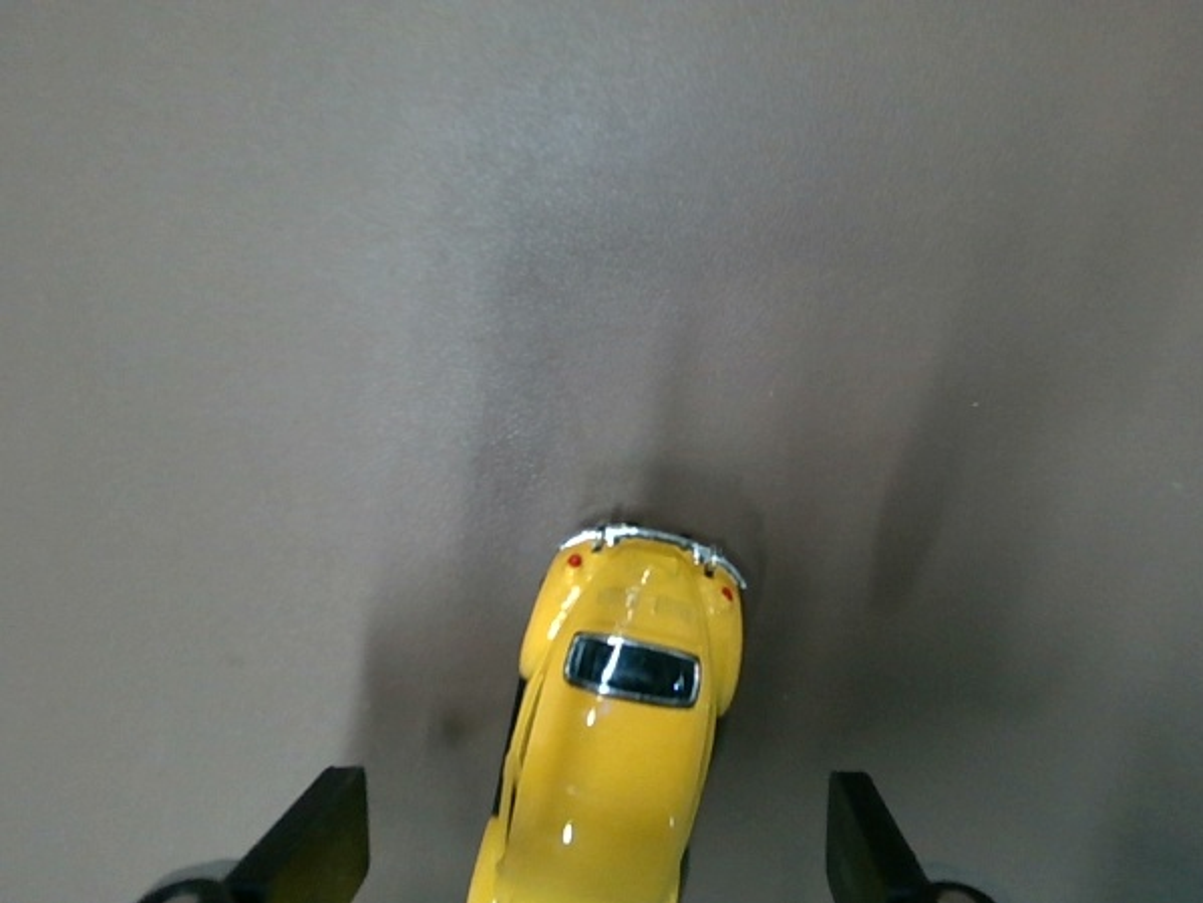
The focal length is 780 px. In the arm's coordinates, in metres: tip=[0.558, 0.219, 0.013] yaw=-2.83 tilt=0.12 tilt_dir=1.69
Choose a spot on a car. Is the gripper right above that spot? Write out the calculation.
Car: at (614, 757)
Going straight down, the gripper lands at: (601, 786)
Gap right in the image ≈ 0.005 m
Gap up in the image ≈ 0.019 m
Image right, in the arm's axes = (cos(yaw), sin(yaw)) = (cos(-2.83), sin(-2.83)) = (-0.952, -0.307)
Image up, in the arm's axes = (-sin(yaw), cos(yaw)) = (0.307, -0.952)
Move = gap right × image right + gap up × image up = 0.005 × (-0.952, -0.307) + 0.019 × (0.307, -0.952) = (0.001, -0.020) m
New position = tip + move = (0.558, 0.219) + (0.001, -0.020) = (0.559, 0.199) m
Distance to move = √(0.001² + (-0.020)²) = 0.02002 m
Lined up (within 0.02 m)? 0.02002 ≥ 0.02, so no
